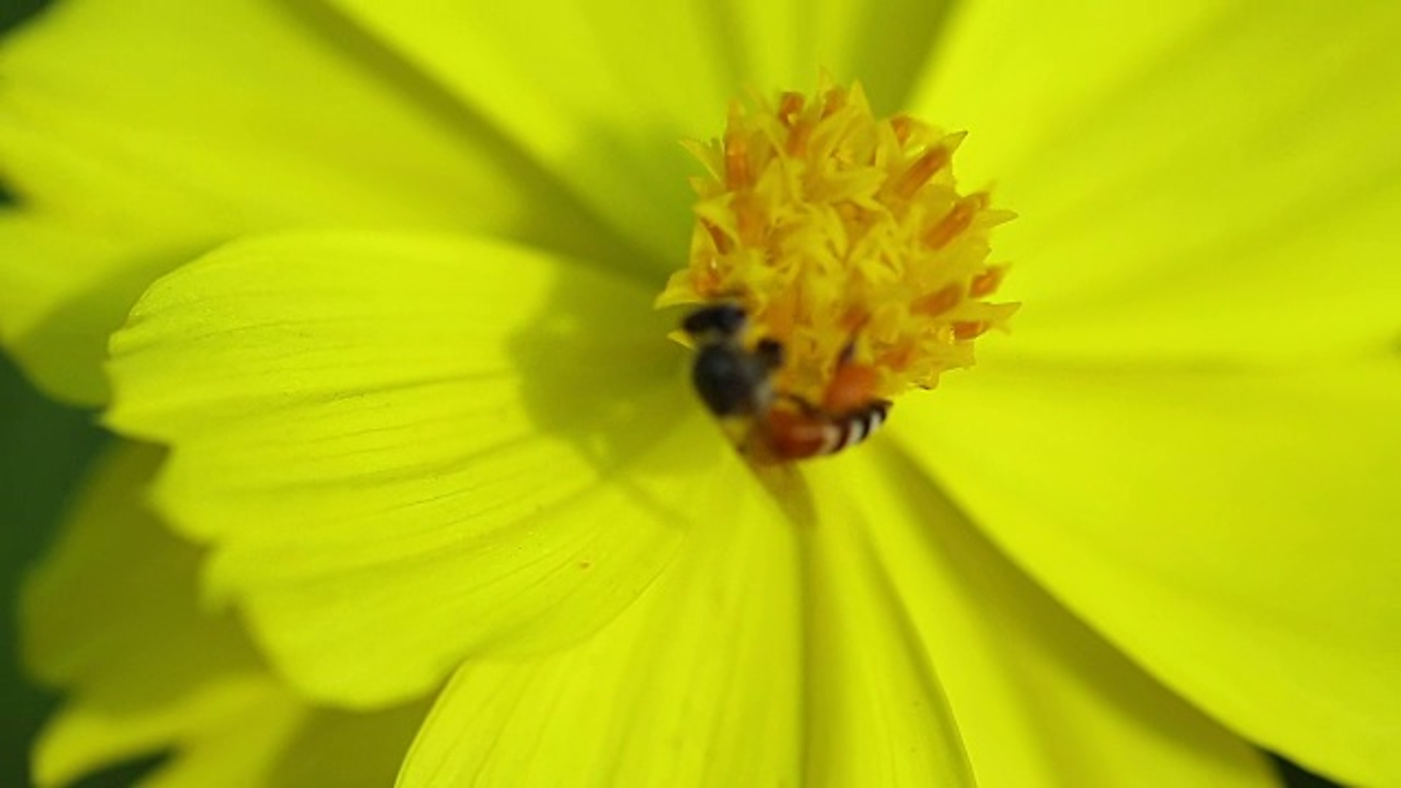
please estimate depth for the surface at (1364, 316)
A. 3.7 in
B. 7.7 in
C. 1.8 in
A.
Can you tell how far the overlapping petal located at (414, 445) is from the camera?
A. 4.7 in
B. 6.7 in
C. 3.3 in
C.
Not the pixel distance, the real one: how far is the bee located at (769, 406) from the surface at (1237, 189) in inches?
0.9 in
